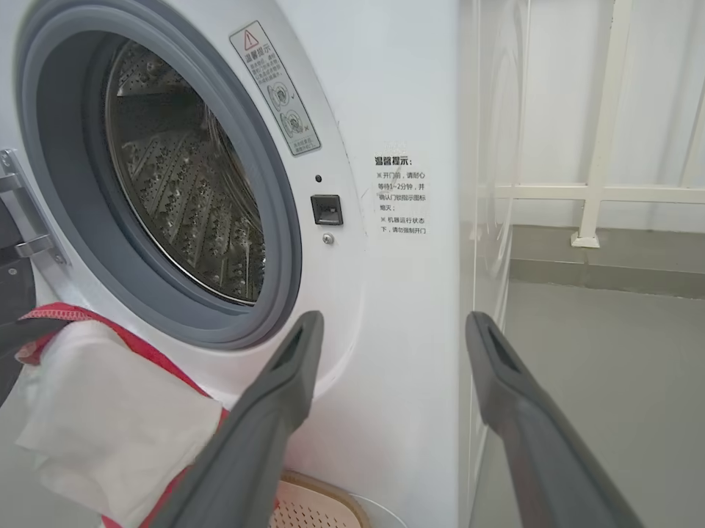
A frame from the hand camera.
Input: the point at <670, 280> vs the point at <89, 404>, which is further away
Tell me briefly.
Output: It would be the point at <670, 280>.
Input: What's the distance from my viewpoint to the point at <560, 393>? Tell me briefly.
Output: Estimated at 619 mm.
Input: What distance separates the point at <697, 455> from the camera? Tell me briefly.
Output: The point at <697, 455> sits about 474 mm away.
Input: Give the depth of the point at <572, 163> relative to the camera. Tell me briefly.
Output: Looks like 900 mm.
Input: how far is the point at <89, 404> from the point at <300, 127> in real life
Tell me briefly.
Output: approx 217 mm
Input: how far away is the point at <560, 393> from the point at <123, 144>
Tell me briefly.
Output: The distance is about 782 mm.
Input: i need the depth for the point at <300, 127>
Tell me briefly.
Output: Around 235 mm.
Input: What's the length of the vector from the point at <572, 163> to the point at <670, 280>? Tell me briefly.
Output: They're about 382 mm apart.
